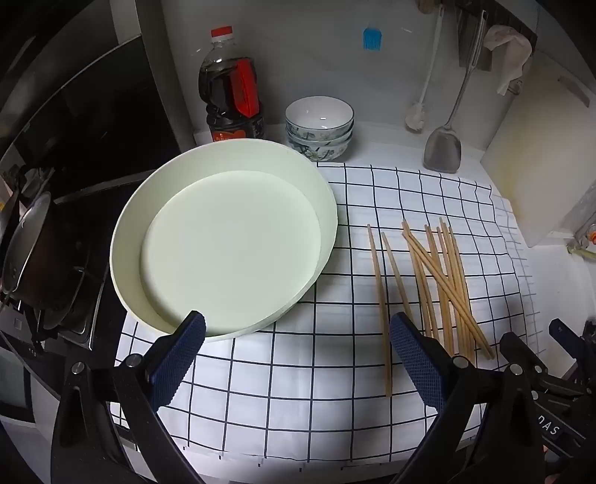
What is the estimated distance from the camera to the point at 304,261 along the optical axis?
0.28 m

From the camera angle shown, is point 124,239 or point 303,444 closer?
point 303,444

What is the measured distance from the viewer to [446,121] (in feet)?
1.23

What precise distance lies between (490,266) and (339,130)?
1.139 ft

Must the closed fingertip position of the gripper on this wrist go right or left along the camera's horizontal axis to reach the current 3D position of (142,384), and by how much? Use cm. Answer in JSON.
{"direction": "left", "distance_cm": 5.2}

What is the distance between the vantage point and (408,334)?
3.33 inches

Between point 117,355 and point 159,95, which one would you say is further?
point 159,95

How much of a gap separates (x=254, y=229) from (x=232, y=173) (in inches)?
4.88

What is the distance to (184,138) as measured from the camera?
0.38 metres

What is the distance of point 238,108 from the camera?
0.994 feet

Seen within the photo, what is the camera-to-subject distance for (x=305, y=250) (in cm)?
28.7

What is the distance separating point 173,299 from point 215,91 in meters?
0.30

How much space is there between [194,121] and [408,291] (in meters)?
0.52

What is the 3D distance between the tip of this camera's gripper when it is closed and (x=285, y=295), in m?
0.13

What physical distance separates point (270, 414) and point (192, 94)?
545 mm

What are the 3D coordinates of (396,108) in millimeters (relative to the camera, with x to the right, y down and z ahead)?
(206, -294, 380)

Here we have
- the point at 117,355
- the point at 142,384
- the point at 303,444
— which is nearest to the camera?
the point at 142,384

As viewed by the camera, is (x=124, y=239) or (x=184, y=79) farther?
(x=184, y=79)

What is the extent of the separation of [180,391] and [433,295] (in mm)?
357

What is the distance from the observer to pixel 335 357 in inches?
9.51

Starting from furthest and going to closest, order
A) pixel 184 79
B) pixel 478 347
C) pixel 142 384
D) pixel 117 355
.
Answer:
pixel 184 79 → pixel 478 347 → pixel 117 355 → pixel 142 384

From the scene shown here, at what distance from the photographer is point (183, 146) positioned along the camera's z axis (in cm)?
38.3

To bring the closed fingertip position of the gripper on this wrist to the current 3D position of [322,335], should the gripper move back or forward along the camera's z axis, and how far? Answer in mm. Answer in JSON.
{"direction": "forward", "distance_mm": 125}

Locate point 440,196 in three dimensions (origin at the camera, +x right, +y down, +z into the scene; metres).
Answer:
(0.264, -0.099, 0.359)

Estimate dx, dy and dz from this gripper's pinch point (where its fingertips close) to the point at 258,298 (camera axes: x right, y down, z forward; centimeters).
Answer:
(-4.5, 2.1, 12.5)

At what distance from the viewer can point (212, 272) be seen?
0.889ft

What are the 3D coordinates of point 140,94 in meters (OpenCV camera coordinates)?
(-0.268, -0.264, 0.252)
